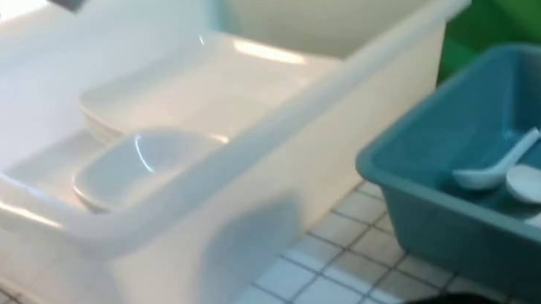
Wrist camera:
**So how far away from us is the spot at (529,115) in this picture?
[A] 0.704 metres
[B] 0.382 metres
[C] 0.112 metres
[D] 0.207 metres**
[A] 0.704 metres

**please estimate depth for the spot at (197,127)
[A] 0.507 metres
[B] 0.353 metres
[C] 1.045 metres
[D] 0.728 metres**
[D] 0.728 metres

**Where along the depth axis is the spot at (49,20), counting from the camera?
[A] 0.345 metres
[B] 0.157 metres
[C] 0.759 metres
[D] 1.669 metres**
[C] 0.759 metres

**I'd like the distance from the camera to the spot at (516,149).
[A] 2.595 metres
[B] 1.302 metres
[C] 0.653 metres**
[C] 0.653 metres

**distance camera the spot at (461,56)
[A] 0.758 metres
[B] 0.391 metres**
[A] 0.758 metres

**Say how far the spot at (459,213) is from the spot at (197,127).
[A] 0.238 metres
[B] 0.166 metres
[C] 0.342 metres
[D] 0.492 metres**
[C] 0.342 metres

